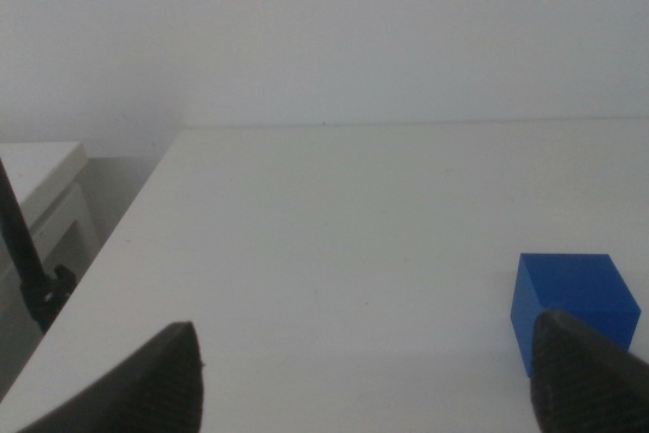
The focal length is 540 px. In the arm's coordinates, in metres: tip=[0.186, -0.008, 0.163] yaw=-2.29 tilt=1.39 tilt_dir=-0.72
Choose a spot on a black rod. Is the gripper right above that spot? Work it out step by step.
Black rod: at (12, 229)
Spot straight below the gripper: below the picture
Error right in the picture ≈ -0.270 m
Error up in the picture ≈ 0.275 m
Picture right, in the arm's axes = (cos(yaw), sin(yaw)) = (cos(-2.29), sin(-2.29)) = (-0.659, -0.752)
Picture up, in the arm's axes = (-sin(yaw), cos(yaw)) = (0.752, -0.659)
Move = error right * picture right + error up * picture up = -0.270 * (-0.659, -0.752) + 0.275 * (0.752, -0.659) = (0.385, 0.022) m
Goal = tip + move = (0.186, -0.008) + (0.385, 0.022) = (0.571, 0.014) m
Length of the move = sqrt(0.385^2 + 0.022^2) = 0.386 m
Lined up (within 0.02 m)? 0.386 >= 0.02, so no
